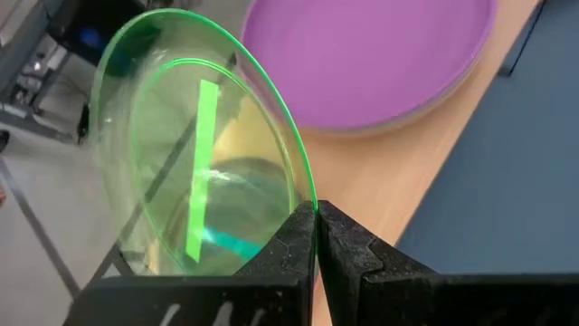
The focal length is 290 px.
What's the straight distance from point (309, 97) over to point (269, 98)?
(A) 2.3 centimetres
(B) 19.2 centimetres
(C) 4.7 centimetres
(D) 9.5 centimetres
(D) 9.5 centimetres
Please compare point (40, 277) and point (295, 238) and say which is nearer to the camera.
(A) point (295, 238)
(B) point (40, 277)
(A) point (295, 238)
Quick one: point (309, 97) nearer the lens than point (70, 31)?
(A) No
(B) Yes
(B) Yes
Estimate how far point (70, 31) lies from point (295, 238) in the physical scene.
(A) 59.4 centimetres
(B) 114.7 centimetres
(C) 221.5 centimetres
(C) 221.5 centimetres
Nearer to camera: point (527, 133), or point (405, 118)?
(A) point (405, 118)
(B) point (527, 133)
(A) point (405, 118)
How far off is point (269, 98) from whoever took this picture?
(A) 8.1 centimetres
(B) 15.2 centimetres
(B) 15.2 centimetres
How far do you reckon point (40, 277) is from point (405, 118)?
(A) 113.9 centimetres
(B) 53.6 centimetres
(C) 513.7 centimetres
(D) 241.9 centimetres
(D) 241.9 centimetres
